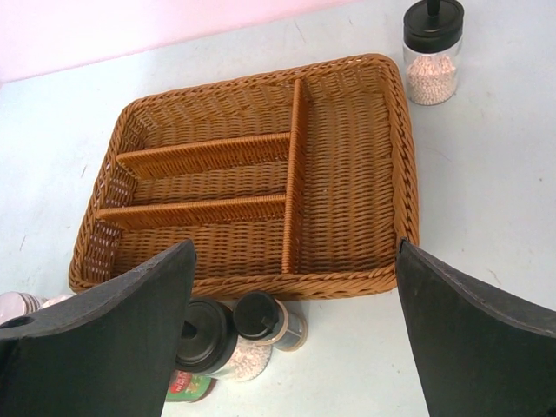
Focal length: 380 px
fingertip-to-bottle seen at x=268, y=325 lateral offset = Left: 0.022 metres
Euclidean distance to the black cap seen at x=433, y=26 from fingertips = 0.355 metres
fingertip advance needed to reach the bottle seen at x=268, y=325 = 0.036 metres
fingertip distance (the brown wicker tray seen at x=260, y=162) = 0.361 metres
